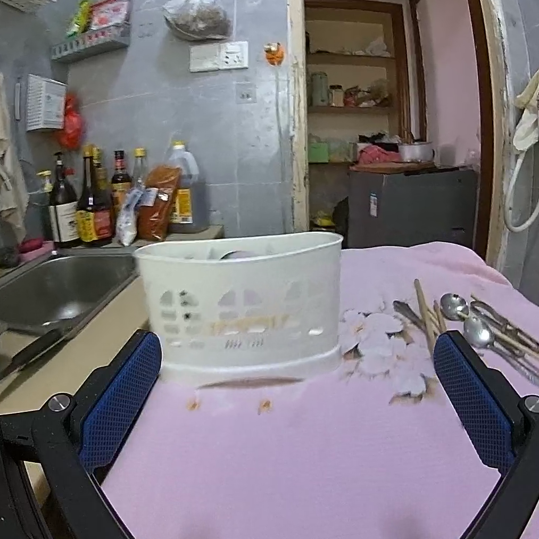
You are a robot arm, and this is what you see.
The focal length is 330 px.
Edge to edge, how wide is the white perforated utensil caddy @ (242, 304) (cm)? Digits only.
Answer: 17.8
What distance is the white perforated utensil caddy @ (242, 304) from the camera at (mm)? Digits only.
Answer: 264
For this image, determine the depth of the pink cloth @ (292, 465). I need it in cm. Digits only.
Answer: 19.0
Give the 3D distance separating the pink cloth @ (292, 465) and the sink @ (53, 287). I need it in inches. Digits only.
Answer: 29.4
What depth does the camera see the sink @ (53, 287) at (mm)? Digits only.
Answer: 639
